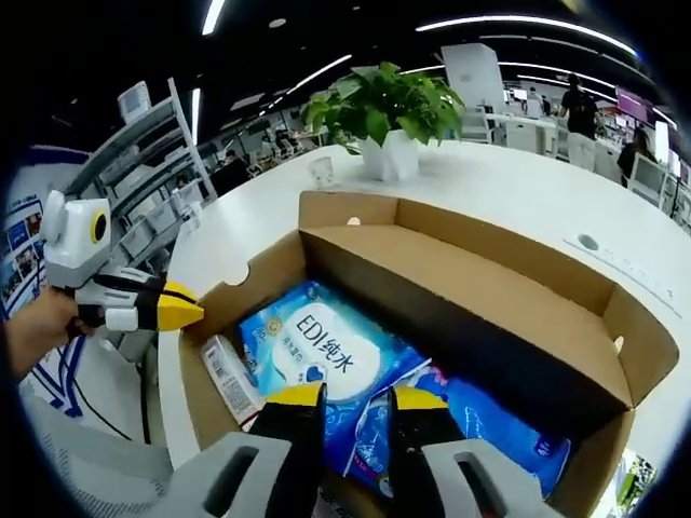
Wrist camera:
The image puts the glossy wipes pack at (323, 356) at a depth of 7 inches.
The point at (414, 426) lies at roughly 3 inches from the camera.
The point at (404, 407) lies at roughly 3 inches from the camera.
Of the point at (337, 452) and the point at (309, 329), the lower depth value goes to the point at (337, 452).
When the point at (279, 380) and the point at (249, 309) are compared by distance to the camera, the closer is the point at (279, 380).
